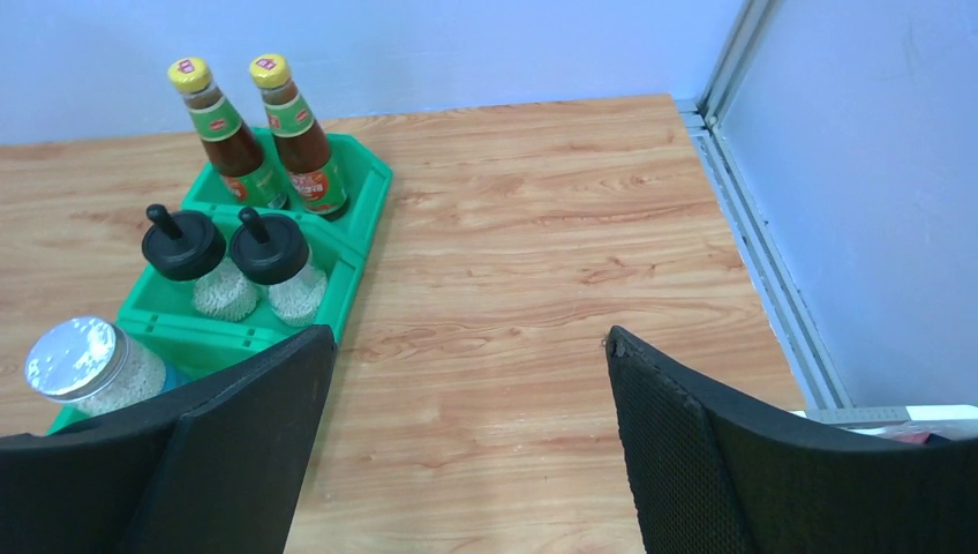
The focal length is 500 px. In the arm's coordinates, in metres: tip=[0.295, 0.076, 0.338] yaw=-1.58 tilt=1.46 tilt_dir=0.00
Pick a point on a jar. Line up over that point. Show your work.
Jar: pixel (92, 369)
Where the gripper would land: (488, 509)
Offset right in the image ~ -0.259 m
Offset up in the image ~ 0.060 m
Image right, in the arm's axes = (cos(yaw), sin(yaw)) = (cos(-1.58), sin(-1.58)) = (-0.009, -1.000)
Image up, in the arm's axes = (-sin(yaw), cos(yaw)) = (1.000, -0.009)
Move = offset right * image right + offset up * image up = -0.259 * (-0.009, -1.000) + 0.060 * (1.000, -0.009) = (0.062, 0.258) m
Target = tip + move = (0.295, 0.076) + (0.062, 0.258) = (0.357, 0.334) m
Length of the move = sqrt(0.062**2 + 0.258**2) = 0.265 m
Already lined up (within 0.02 m)? 0.265 >= 0.02, so no
